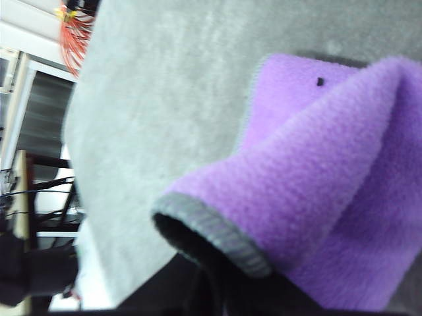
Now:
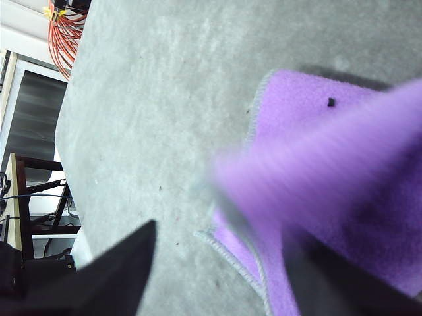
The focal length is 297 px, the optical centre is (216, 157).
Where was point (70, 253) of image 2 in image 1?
[73, 244]
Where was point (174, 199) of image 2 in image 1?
hidden
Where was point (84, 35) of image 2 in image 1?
[94, 33]
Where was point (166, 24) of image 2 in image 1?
[171, 18]
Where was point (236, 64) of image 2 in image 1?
[236, 53]
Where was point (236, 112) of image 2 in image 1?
[235, 99]
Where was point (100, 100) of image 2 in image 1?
[107, 94]
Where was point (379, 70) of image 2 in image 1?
[368, 52]
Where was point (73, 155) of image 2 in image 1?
[80, 150]
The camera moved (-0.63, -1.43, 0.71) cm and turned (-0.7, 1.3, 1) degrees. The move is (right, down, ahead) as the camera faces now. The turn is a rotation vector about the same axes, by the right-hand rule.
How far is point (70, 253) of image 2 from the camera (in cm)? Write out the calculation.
In image 1: (73, 244)
Lens distortion: small
Without the rotation = (73, 244) rotated by (0.7, -1.3, -1) degrees = (67, 244)
Parallax in y = 244 − 253 = -9 px, too small to triangulate
Depth ≈ 45.3 cm
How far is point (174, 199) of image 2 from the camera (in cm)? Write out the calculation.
In image 1: hidden, so can't triangulate
Depth ≈ 26.0 cm
